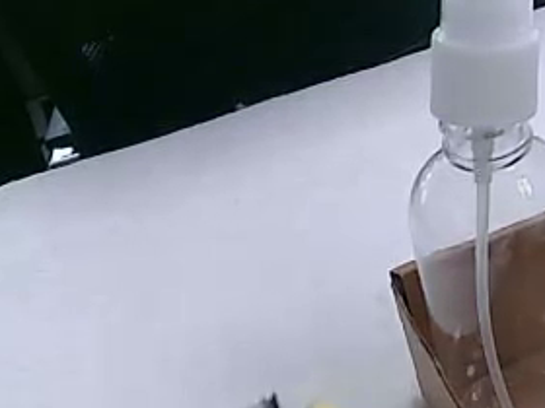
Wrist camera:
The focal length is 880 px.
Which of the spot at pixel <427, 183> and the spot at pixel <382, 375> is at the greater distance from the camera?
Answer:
Looks like the spot at pixel <382, 375>.
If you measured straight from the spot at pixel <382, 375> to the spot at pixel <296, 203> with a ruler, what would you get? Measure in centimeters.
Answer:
Just about 11.8 cm.
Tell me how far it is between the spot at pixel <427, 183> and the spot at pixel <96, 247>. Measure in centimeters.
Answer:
22.5 cm or so.
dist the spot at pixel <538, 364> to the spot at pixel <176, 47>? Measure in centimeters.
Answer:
Approximately 43.1 cm.
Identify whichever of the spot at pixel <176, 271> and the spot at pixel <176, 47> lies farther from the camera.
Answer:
the spot at pixel <176, 47>
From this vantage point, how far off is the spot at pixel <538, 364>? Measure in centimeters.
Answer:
The camera is 25.5 cm from the spot at pixel <538, 364>.
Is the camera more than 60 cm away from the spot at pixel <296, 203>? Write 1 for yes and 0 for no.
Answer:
0
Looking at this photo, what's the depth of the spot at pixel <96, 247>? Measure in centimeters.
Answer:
Close to 40.0 cm.
